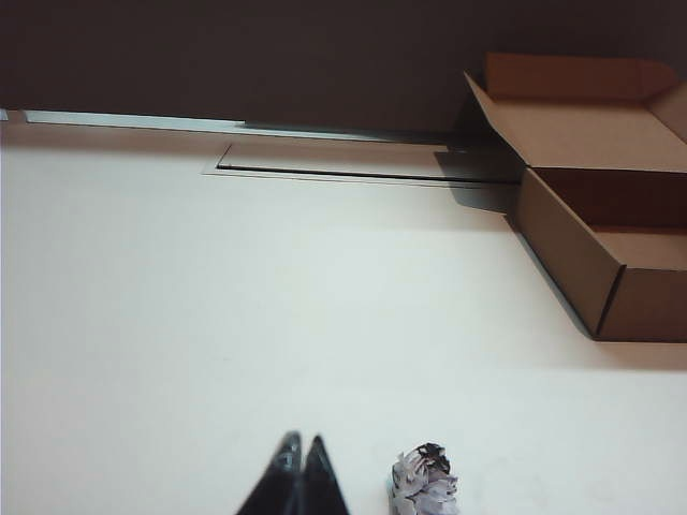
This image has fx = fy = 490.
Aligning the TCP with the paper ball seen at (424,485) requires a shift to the right.
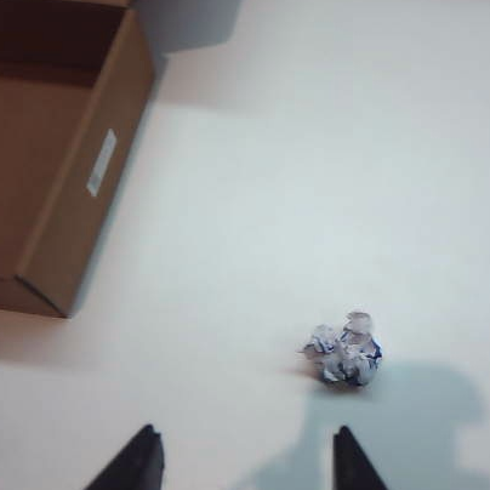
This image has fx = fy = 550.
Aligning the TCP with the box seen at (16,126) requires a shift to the left.
